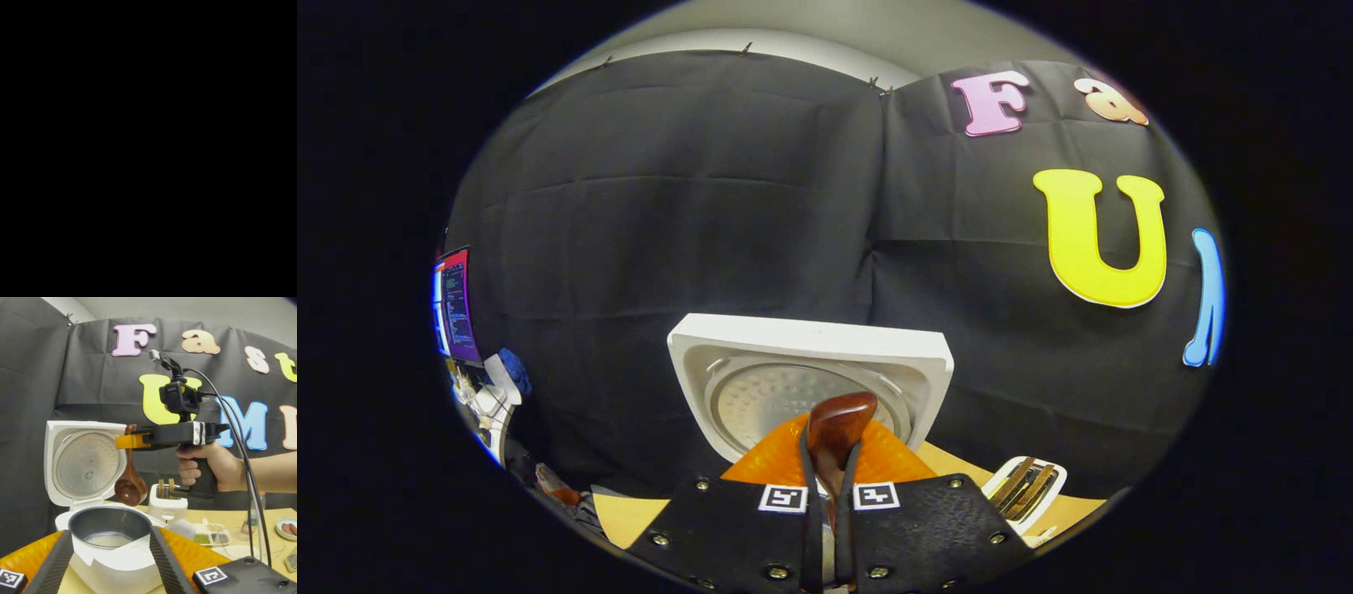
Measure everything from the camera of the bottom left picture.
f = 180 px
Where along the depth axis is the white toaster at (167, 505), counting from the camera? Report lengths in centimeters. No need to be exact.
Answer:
56 centimeters.
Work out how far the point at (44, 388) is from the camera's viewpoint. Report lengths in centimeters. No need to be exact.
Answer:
84 centimeters.
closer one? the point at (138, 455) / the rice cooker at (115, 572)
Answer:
The rice cooker at (115, 572).
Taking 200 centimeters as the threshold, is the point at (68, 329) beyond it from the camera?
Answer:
No.
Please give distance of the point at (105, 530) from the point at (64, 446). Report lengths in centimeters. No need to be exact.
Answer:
34 centimeters.
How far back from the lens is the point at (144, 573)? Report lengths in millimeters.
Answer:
242 millimeters.
